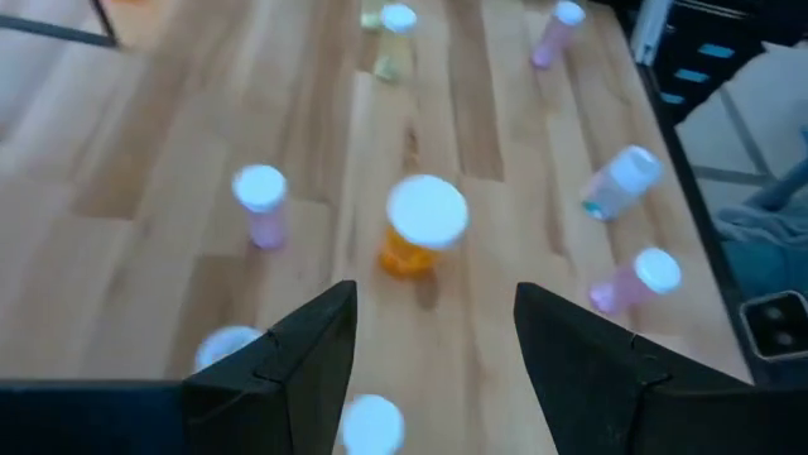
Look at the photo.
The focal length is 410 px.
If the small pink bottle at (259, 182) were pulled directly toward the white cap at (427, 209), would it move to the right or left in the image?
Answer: right
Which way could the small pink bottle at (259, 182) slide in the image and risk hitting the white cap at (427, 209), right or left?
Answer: right
